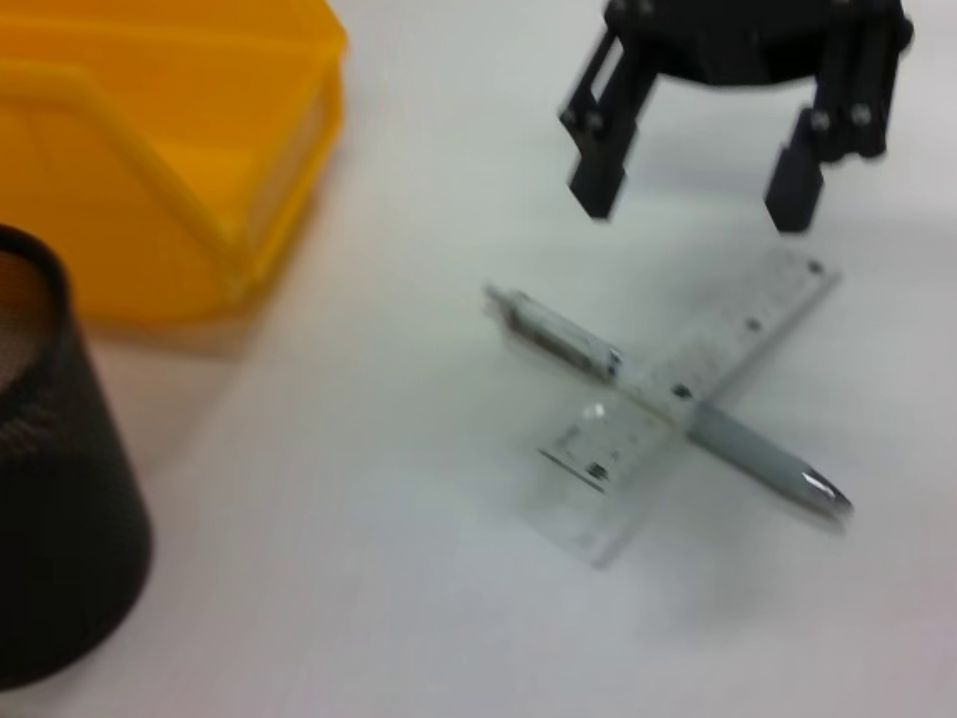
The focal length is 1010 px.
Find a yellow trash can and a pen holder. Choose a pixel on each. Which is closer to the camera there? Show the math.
Yellow trash can: at (129, 74), depth ≈ 44.6 cm
Pen holder: at (32, 516), depth ≈ 25.3 cm
Comparison: 25.3 < 44.6
Closer: pen holder
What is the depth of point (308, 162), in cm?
40.8
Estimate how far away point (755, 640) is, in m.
0.290
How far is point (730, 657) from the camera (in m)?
0.287
